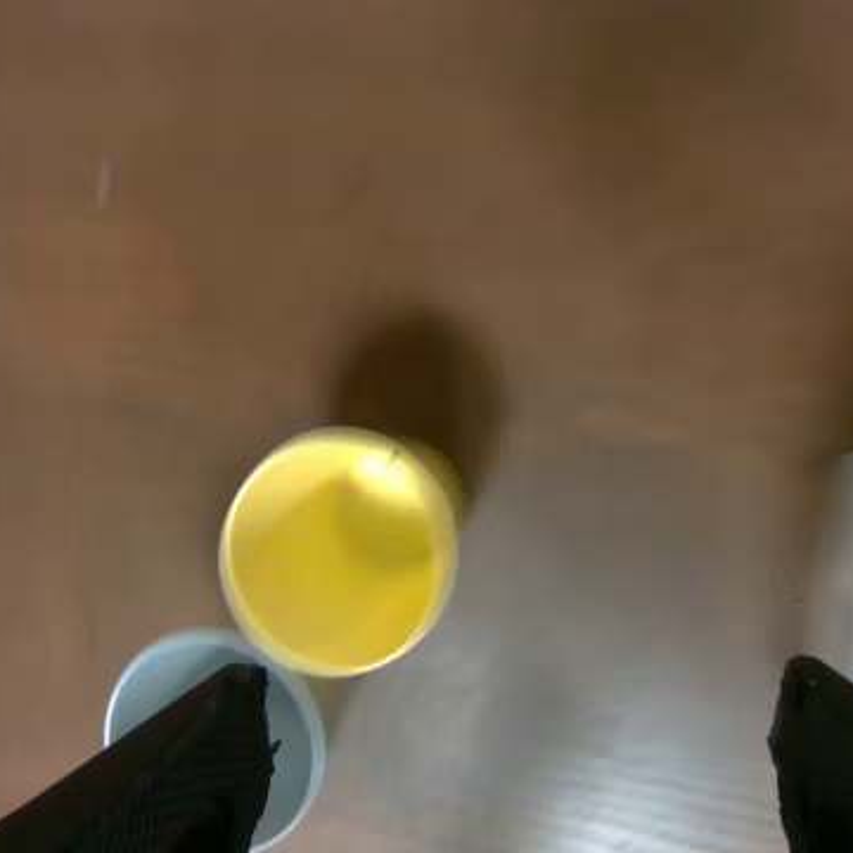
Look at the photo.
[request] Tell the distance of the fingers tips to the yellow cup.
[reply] 0.231 meters
